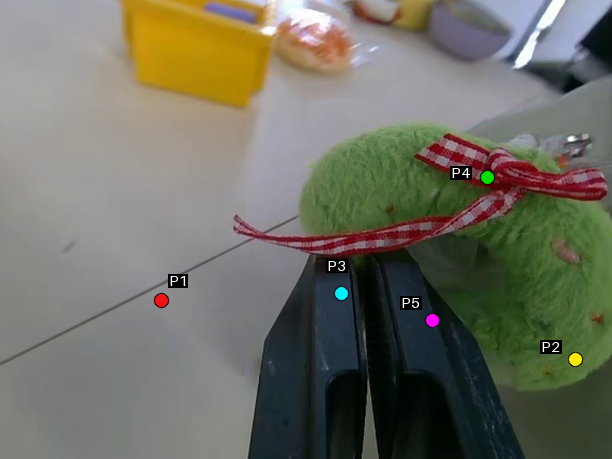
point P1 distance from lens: 23.1 cm.
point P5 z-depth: 6.6 cm.
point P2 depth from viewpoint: 8.3 cm.
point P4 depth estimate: 8.0 cm.
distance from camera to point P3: 7.0 cm.
